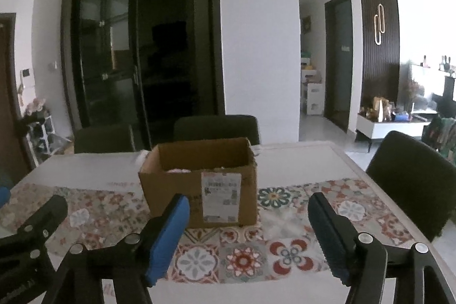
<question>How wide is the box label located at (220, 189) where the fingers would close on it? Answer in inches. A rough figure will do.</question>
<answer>about 3 inches</answer>
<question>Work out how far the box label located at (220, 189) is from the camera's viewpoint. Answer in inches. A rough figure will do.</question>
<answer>about 16 inches</answer>
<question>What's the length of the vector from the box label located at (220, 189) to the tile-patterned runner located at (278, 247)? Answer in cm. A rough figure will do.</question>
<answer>about 17 centimeters</answer>
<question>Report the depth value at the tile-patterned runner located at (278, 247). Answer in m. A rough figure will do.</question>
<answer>about 0.38 meters</answer>
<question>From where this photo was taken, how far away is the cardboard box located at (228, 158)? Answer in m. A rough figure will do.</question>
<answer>about 0.53 meters</answer>
